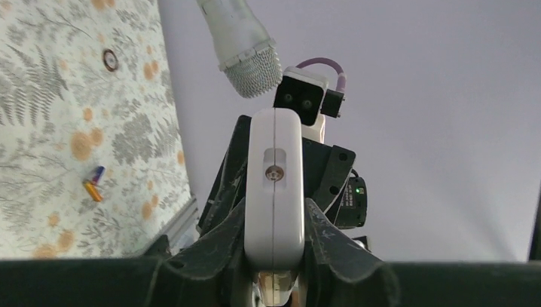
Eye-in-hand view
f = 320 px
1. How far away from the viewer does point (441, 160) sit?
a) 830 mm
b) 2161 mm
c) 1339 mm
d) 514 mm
a)
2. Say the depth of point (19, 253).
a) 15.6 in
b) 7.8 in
a)
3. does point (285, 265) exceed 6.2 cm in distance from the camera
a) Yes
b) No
a)
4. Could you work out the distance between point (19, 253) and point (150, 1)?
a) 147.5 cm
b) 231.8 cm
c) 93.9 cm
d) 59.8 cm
d)
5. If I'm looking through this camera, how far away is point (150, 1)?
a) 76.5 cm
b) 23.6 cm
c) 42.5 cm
a)
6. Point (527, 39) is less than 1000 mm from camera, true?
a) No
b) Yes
b)
